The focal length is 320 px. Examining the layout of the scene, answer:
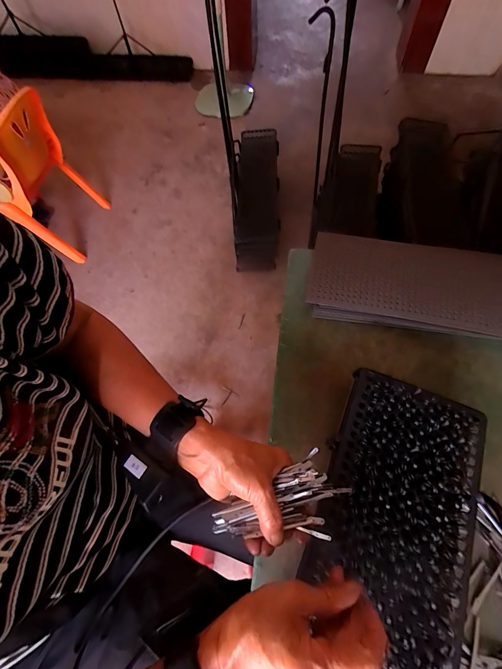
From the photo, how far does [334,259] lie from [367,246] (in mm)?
55

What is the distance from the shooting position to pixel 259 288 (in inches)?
47.10

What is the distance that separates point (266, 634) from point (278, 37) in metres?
2.487

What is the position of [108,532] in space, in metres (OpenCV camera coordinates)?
(-0.157, 0.218, 0.352)

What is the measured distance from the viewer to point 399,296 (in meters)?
0.475

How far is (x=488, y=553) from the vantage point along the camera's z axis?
1.196 feet

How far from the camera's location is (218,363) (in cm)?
112.1

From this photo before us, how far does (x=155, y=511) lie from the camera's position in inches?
16.83

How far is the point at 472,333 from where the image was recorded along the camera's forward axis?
18.03 inches

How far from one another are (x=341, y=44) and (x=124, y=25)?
141.2 centimetres

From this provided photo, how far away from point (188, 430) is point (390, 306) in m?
0.341

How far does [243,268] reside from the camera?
1.193m

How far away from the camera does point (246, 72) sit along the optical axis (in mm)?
1630

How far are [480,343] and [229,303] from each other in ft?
2.726

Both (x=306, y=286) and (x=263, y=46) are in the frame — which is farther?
(x=263, y=46)

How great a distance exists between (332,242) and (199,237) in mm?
914

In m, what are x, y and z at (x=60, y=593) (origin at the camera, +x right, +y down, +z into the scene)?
(-0.188, 0.255, 0.316)

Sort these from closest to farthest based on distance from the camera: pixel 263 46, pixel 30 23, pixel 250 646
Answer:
pixel 250 646, pixel 30 23, pixel 263 46

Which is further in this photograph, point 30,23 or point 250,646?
point 30,23

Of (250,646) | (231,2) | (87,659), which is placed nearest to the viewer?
(250,646)

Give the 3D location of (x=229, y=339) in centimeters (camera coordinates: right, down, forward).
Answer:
(-7.6, 1.7, 113.7)

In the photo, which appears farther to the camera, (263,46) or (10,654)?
(263,46)

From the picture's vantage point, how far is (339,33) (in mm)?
627
